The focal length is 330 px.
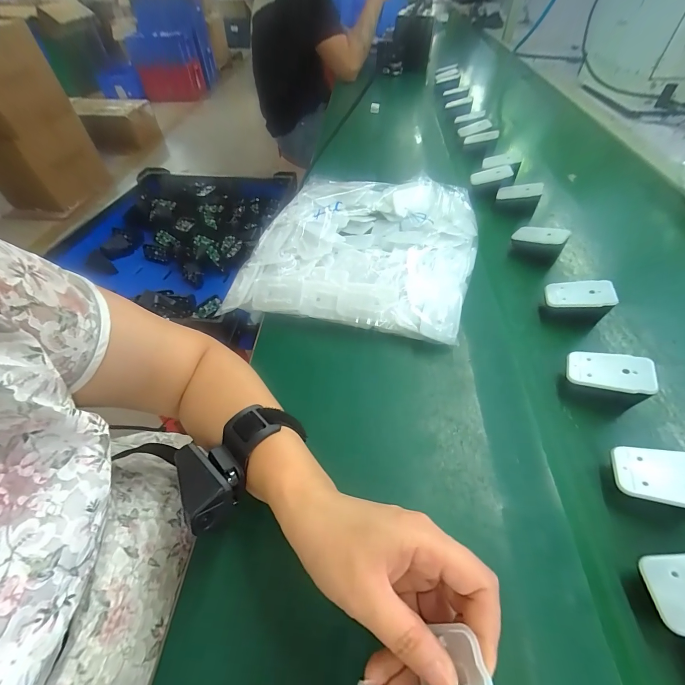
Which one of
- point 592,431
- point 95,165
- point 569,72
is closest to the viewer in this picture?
point 592,431

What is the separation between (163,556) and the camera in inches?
11.54

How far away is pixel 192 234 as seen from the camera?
78.5cm

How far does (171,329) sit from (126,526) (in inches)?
6.95

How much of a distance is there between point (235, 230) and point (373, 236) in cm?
42.6

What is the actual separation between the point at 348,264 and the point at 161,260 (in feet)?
1.793

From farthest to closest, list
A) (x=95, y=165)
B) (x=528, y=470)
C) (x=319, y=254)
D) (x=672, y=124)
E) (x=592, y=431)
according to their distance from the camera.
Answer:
1. (x=95, y=165)
2. (x=672, y=124)
3. (x=319, y=254)
4. (x=592, y=431)
5. (x=528, y=470)

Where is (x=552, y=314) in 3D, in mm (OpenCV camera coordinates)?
(254, -34, 397)

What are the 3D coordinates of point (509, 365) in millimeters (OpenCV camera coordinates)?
(183, 25, 360)

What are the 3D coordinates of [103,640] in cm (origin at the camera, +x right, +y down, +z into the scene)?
(-17.3, 21.6, 23.8)

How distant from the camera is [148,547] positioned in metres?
0.287

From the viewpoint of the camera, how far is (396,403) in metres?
0.339

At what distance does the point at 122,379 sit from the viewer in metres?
0.249

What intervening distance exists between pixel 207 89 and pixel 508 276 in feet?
8.653

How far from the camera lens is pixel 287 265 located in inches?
16.40

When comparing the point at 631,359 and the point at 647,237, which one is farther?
the point at 647,237

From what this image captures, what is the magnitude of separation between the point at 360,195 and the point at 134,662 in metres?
0.571

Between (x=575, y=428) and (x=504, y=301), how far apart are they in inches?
6.77

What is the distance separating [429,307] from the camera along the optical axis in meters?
0.373

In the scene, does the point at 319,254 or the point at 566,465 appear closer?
the point at 566,465

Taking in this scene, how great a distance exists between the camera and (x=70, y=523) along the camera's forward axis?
0.625 feet

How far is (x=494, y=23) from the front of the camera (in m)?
1.299

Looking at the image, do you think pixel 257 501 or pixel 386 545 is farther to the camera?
pixel 257 501
